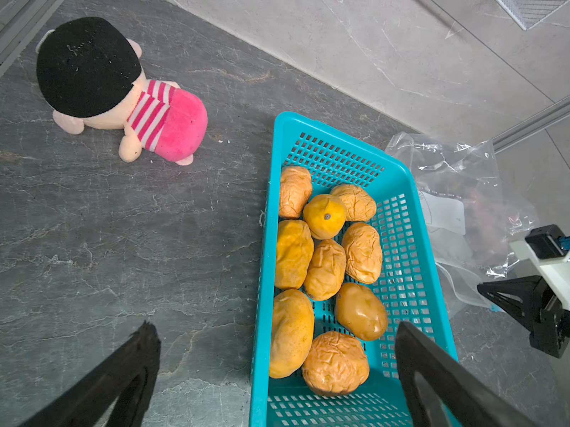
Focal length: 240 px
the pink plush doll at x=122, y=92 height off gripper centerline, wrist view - 7.1 centimeters up
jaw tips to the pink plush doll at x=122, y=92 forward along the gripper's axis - 24.7 centimeters
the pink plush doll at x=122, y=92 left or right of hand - left
